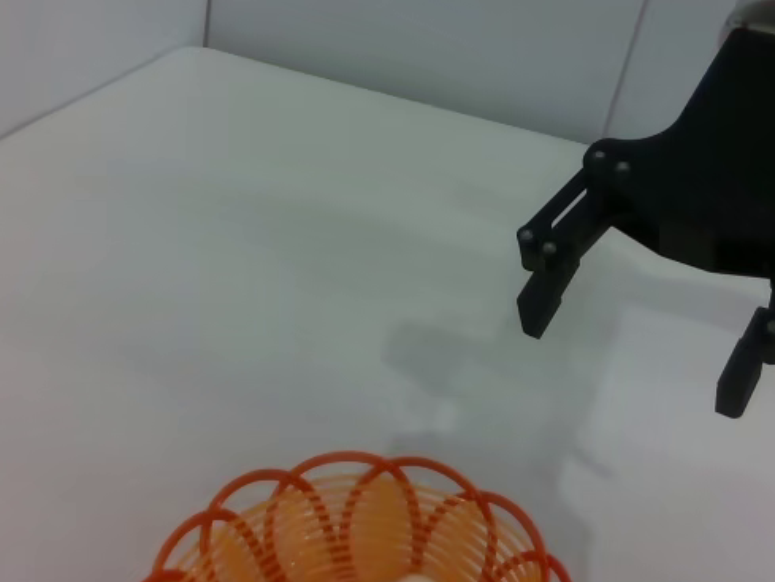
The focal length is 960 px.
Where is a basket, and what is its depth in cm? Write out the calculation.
Position in the image: (351, 544)
Endpoints: (171, 532), (539, 532)
Size in pixels = 539 - 171 = 368 px
Actual size ~ 13.0 cm
Depth = focal length * actual size / size in pixels = 960 * 13.0 / 368 = 33.9 cm
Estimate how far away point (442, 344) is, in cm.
52.4
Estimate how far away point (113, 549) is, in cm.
35.7
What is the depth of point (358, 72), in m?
0.89
